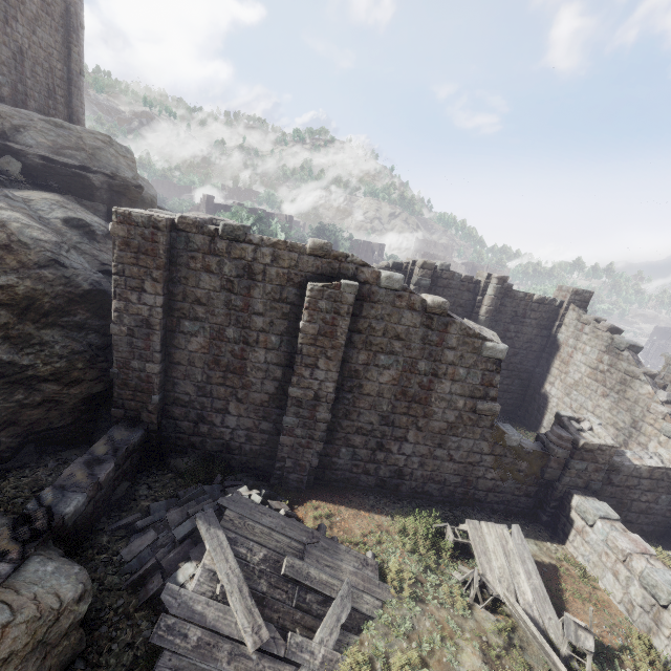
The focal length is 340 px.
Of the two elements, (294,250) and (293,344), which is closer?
(294,250)

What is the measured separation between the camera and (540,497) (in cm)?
1167

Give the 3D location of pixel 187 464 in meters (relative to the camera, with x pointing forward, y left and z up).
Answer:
(10.16, 4.49, -3.92)

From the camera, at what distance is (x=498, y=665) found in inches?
268

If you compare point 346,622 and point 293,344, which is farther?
point 293,344

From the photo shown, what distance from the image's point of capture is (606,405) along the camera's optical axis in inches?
614

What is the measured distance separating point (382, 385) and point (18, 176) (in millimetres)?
16837

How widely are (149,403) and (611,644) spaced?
13.2 m

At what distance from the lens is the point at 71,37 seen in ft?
69.5

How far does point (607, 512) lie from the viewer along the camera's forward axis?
10.1 metres

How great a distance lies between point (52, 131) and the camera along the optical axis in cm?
1678

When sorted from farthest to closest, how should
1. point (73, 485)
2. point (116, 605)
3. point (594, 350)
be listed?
1. point (594, 350)
2. point (73, 485)
3. point (116, 605)

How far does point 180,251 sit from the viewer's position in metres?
8.89

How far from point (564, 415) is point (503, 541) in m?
4.96

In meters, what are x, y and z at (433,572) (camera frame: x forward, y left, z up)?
(8.69, -2.54, -6.15)

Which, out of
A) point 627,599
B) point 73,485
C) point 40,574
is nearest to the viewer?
point 40,574

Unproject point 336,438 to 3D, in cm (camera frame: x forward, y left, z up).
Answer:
(1073, -2, -330)

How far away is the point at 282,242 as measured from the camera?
891cm

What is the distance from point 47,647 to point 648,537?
17378 millimetres

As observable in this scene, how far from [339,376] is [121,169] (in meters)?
18.9

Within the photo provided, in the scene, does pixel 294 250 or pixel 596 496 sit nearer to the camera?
pixel 294 250

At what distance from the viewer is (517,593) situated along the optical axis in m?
8.20

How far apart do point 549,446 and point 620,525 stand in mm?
2597
